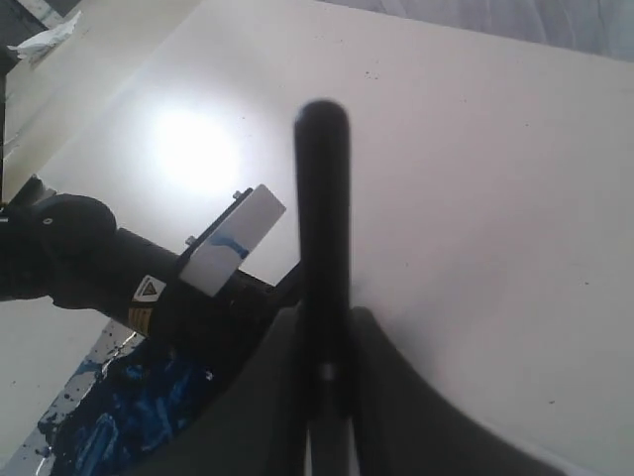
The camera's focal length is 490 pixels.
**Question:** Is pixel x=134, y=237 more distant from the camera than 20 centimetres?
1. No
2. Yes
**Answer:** 2. Yes

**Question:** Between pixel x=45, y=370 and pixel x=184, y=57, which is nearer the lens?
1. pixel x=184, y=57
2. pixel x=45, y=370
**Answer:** 2. pixel x=45, y=370

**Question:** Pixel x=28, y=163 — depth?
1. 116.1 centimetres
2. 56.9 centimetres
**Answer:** 1. 116.1 centimetres

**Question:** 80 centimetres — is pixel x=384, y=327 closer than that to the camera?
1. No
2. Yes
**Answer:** 2. Yes

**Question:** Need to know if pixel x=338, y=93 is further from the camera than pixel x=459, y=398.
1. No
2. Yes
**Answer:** 2. Yes

